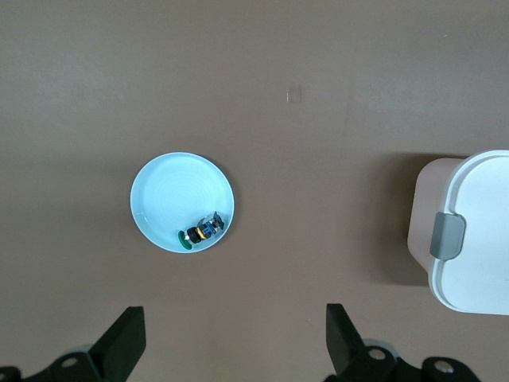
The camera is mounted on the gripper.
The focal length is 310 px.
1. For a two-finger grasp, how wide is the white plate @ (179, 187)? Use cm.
about 18.3 cm
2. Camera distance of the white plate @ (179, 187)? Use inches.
about 21.9 in
